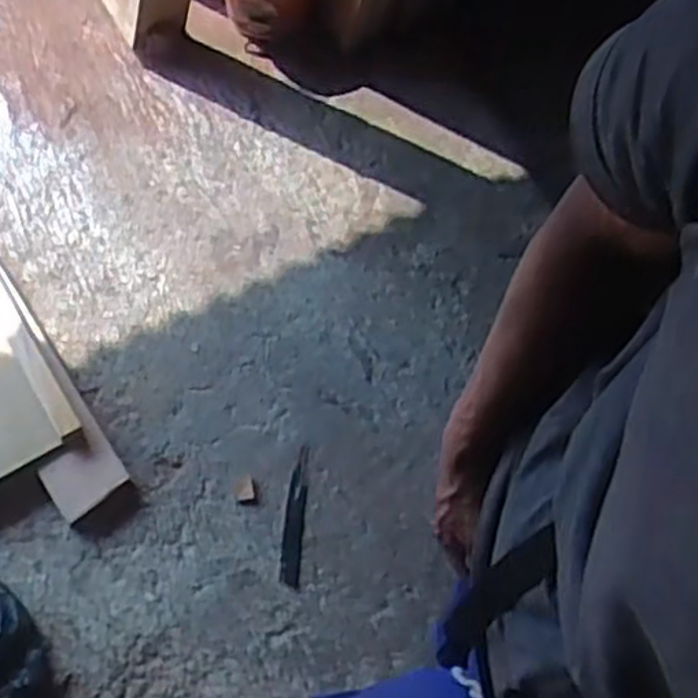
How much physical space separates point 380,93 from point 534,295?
130.8 centimetres

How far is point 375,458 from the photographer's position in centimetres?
147.5

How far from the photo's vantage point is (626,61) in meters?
0.362

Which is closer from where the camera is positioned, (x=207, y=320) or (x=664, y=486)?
(x=664, y=486)

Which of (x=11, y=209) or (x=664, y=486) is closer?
(x=664, y=486)

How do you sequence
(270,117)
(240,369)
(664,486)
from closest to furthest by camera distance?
(664,486), (240,369), (270,117)

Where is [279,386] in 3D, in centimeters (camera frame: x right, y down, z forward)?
(-12.0, 6.3, 150.3)

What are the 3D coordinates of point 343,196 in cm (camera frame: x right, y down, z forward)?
(-1.2, -28.6, 167.4)

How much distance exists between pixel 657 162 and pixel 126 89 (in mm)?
1544

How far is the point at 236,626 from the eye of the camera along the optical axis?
4.387 ft

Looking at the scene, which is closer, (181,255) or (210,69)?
(181,255)

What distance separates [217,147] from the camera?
1.702 meters

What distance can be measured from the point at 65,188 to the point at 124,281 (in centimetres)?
22.7

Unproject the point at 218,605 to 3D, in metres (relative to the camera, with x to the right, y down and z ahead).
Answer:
(-0.201, 0.395, 1.350)

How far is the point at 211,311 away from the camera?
5.080ft

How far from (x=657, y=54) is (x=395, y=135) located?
4.786 ft

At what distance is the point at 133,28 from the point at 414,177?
634 mm

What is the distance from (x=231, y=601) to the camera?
53.19 inches

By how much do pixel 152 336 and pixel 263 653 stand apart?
557 millimetres

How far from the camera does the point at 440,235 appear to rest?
5.416 feet

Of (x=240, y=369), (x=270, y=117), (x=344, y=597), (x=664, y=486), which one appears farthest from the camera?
(x=270, y=117)

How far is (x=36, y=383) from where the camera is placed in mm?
1371

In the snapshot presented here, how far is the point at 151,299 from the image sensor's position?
5.086 ft
